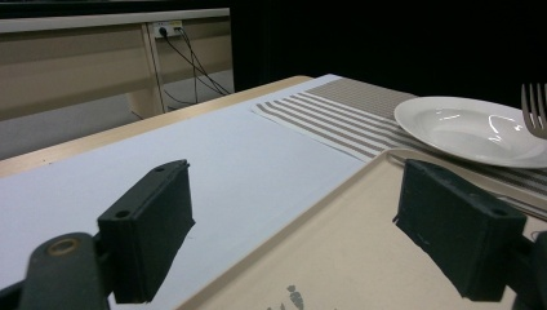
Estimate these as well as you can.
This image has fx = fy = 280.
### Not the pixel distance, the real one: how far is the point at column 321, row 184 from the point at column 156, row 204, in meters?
Best guess: 0.267 meters.

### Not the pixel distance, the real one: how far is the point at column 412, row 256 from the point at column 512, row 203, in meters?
Best guess: 0.154 meters.

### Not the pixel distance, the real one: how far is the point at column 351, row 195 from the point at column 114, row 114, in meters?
Best guess: 2.213 meters.

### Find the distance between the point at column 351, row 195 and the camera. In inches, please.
12.0 inches.

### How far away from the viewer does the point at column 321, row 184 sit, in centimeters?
It's about 32.5 centimeters away.

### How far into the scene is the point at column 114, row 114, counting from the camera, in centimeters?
I'd say 208.3 centimeters.

